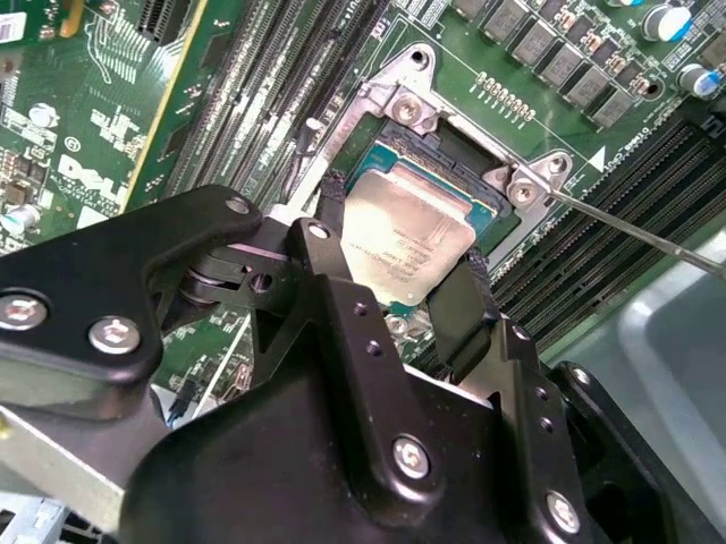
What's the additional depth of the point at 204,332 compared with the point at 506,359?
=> Approx. 9.4 centimetres.
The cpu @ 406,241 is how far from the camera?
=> Approx. 14.6 centimetres.
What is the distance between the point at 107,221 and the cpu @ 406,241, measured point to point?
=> Approx. 8.9 centimetres.
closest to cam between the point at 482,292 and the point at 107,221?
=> The point at 107,221.
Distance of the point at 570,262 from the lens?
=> Approx. 16.0 centimetres.
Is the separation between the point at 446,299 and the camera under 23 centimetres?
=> Yes.
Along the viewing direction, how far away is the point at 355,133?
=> Approx. 14.4 centimetres.
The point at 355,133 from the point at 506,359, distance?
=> Approx. 8.3 centimetres.
